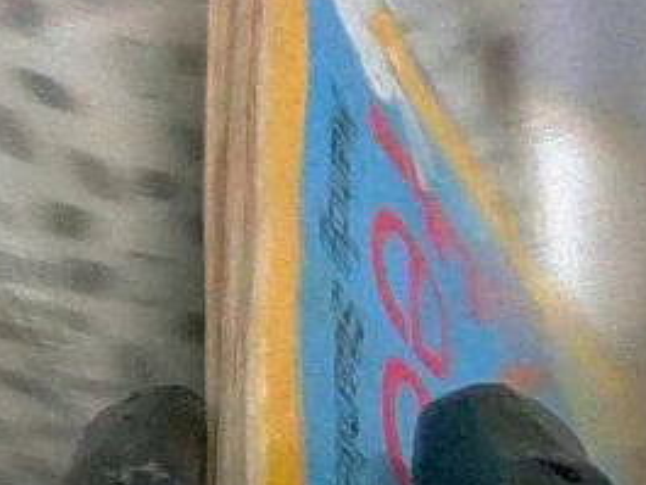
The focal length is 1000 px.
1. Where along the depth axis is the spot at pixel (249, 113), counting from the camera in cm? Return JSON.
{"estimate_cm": 11.2}
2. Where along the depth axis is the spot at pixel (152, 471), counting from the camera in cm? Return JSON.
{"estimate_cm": 7.7}
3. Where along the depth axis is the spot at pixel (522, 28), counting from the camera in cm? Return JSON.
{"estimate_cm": 28.3}
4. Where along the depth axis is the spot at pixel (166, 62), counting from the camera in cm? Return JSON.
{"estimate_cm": 13.2}
